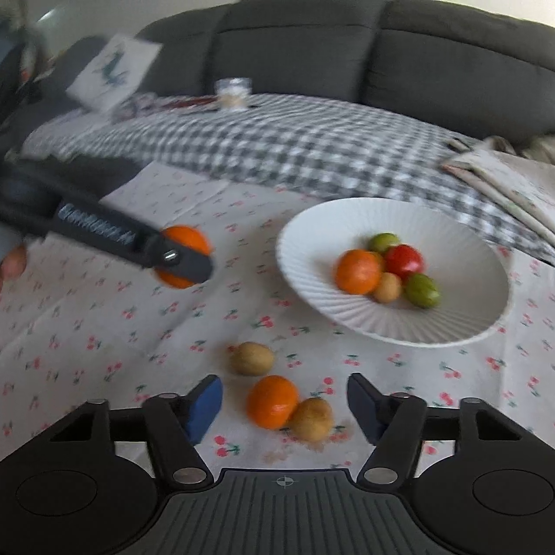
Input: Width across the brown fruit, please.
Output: 2.6 cm
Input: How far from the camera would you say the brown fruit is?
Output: 18.3 cm
